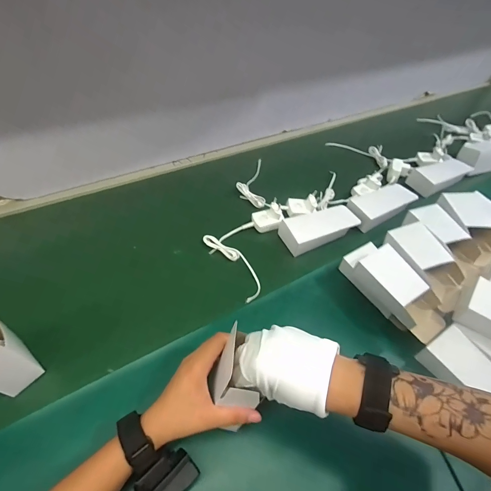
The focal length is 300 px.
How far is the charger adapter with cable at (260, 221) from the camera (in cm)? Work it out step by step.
Endpoints: (209, 253), (283, 216)
Actual span ≈ 15.2 cm
Span in pixels = √((283 - 209)² + (253 - 216)²) = 83 px
Depth = focal length · actual span / span in pixels = 300 · 15.2 / 83 = 54.9 cm
